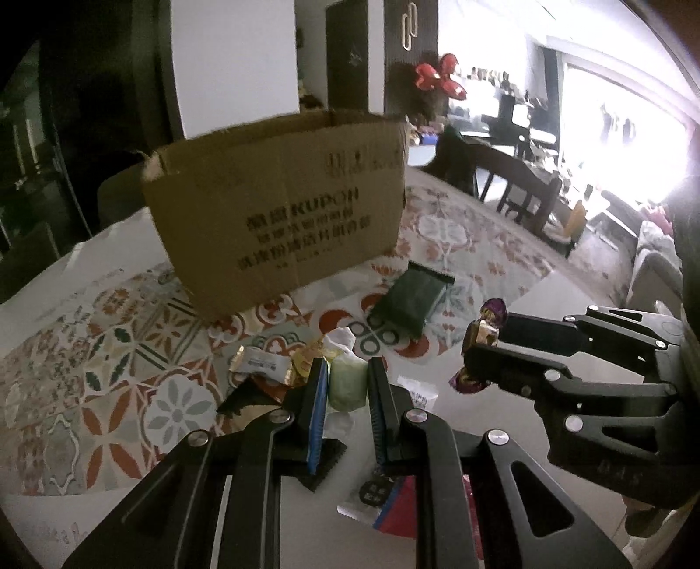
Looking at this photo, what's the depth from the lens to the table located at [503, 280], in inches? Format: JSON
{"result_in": 10.8}

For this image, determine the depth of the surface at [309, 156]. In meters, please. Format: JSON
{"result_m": 0.180}

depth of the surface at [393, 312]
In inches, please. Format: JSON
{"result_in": 9.2}

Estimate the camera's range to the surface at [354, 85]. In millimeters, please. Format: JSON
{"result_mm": 2244}

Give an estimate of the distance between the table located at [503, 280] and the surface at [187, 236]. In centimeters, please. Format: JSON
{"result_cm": 31.8}

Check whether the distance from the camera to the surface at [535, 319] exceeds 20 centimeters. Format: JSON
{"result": false}

